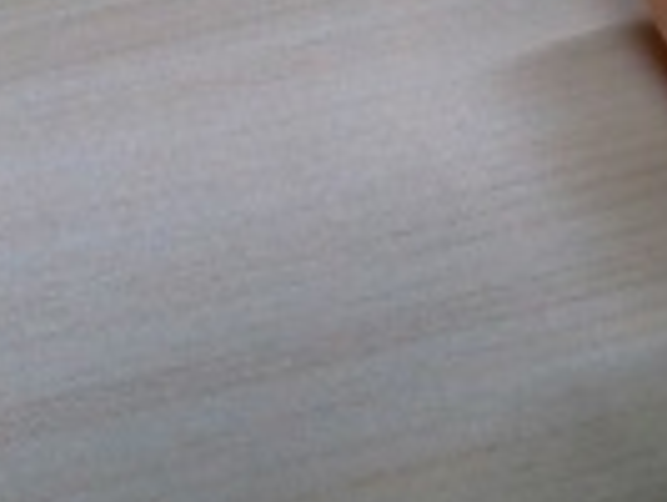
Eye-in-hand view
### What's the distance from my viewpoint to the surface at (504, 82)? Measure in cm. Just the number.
12.6

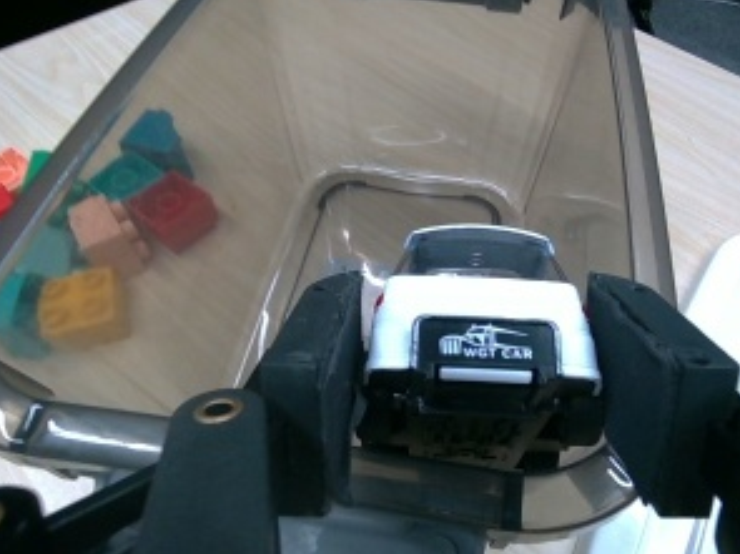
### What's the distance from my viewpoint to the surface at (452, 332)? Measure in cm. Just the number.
8.5

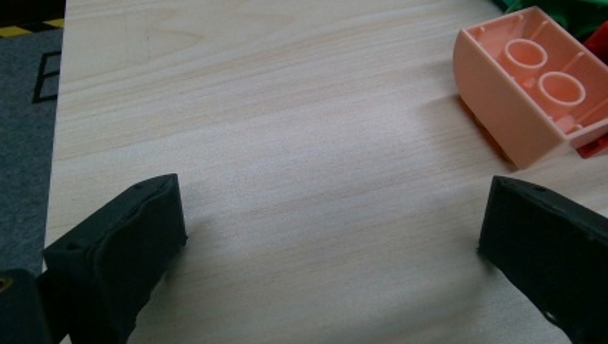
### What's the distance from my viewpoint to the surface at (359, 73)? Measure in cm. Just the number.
12.8

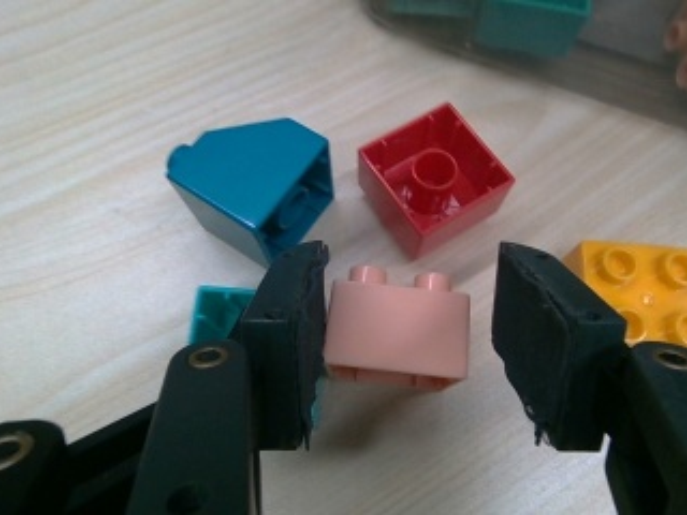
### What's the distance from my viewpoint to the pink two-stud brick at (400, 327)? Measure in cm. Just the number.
8.8

